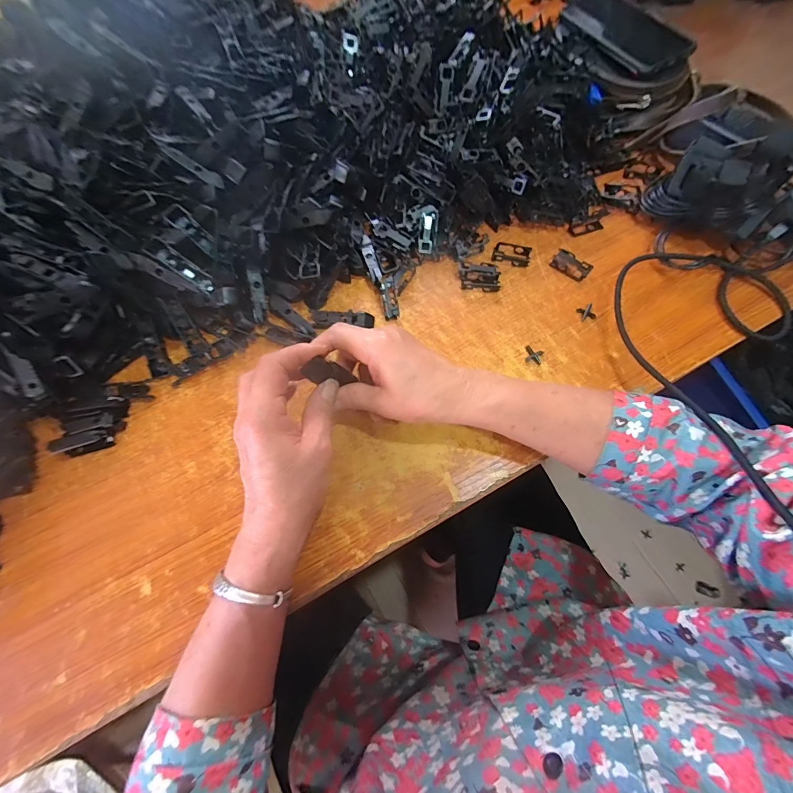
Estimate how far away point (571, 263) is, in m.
0.389
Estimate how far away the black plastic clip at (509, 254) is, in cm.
40.5
